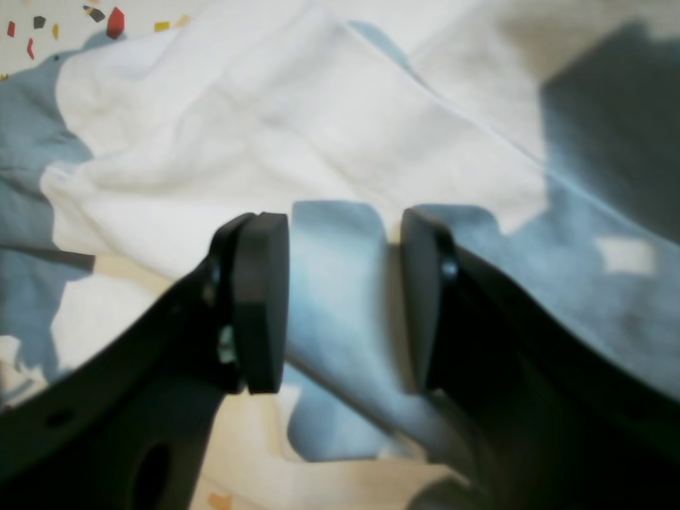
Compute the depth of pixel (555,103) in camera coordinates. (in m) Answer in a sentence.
Pixel (555,103) has a depth from the camera of 0.117 metres.

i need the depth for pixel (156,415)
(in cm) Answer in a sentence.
The distance from the camera to pixel (156,415) is 6.6 centimetres.

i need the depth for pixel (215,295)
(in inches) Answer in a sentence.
The distance from the camera to pixel (215,295) is 3.2 inches.

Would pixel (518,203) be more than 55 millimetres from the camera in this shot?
Yes.

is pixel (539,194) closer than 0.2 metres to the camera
Yes.

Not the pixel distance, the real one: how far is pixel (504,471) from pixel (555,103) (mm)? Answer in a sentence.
The actual distance between pixel (504,471) and pixel (555,103) is close to 96 millimetres.

